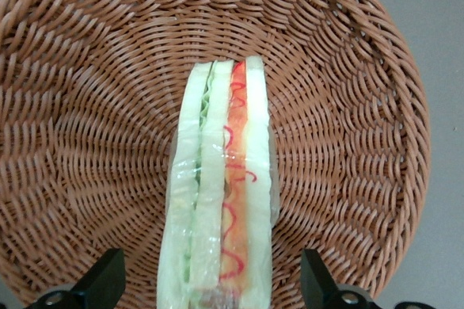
the basket at pixel (78, 120) lateral offset from jaws: Left 105 mm
the sandwich at pixel (221, 200) distance from fingertips: 39 mm
the basket at pixel (78, 120) approach-axis distance ahead of gripper: 74 mm
